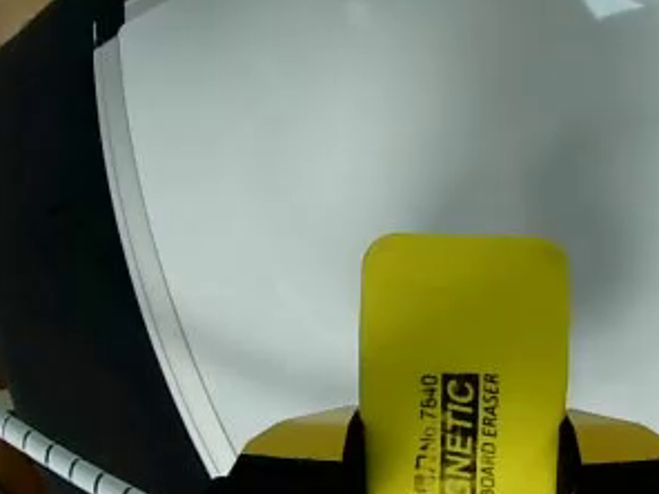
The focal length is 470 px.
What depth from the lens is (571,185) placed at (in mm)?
170

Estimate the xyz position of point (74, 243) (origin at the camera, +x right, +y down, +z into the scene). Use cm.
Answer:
(-13.3, 0.1, 21.6)

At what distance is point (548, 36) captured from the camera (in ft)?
0.580

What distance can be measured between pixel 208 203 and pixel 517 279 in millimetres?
143

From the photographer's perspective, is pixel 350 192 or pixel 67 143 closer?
pixel 350 192

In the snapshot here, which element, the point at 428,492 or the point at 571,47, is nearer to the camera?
the point at 428,492

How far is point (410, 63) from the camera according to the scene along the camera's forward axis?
18.8cm

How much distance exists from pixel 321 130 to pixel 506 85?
8.0 cm

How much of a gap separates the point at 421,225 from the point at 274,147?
0.070m

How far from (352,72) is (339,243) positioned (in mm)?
73

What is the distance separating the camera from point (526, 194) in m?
0.173

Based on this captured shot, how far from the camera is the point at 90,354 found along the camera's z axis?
20.8cm

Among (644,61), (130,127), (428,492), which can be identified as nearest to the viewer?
(428,492)

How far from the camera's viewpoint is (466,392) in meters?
0.089

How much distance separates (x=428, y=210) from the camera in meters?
0.180

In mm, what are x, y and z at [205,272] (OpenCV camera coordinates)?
(-53, 11, 196)

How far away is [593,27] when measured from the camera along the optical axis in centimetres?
17.3
